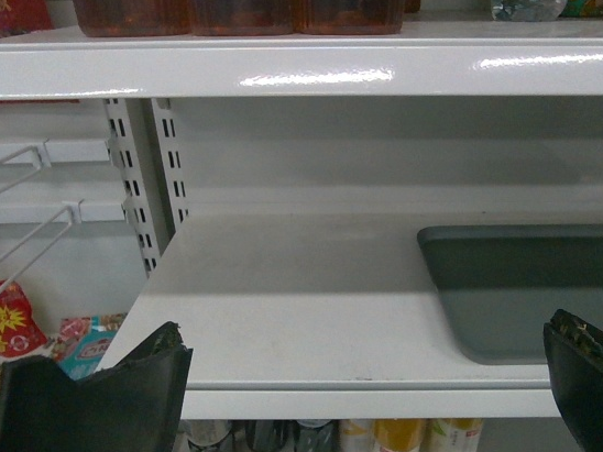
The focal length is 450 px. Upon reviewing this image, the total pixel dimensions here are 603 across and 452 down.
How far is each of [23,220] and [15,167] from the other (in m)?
0.09

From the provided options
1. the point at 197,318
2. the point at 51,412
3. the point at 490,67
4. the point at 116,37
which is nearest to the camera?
the point at 51,412

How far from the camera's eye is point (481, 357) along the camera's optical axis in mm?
410

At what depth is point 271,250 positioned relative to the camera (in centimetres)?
60.7

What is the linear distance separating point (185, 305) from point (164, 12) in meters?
0.31

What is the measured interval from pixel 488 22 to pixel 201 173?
476mm

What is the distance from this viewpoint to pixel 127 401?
0.08 m

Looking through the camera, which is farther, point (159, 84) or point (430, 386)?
point (430, 386)

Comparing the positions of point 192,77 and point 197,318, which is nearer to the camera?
point 192,77

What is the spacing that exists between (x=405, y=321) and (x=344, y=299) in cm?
7.4

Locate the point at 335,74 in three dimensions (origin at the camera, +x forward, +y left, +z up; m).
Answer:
(0.250, -0.019, 0.085)

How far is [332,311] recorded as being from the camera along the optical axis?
49.0 centimetres

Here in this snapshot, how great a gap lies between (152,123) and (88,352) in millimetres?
371

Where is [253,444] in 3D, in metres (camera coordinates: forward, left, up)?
(0.654, 0.070, -0.324)

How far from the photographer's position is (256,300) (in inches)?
20.19

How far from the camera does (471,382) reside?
394mm

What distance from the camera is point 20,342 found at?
2.421ft

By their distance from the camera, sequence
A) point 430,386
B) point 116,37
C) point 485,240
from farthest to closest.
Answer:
1. point 485,240
2. point 430,386
3. point 116,37

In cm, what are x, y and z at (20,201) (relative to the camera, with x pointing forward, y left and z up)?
(72.5, 44.3, 3.8)

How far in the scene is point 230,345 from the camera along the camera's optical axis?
450 millimetres

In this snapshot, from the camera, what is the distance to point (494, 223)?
2.158ft

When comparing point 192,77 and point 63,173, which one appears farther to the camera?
point 63,173

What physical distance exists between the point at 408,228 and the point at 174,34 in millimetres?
436
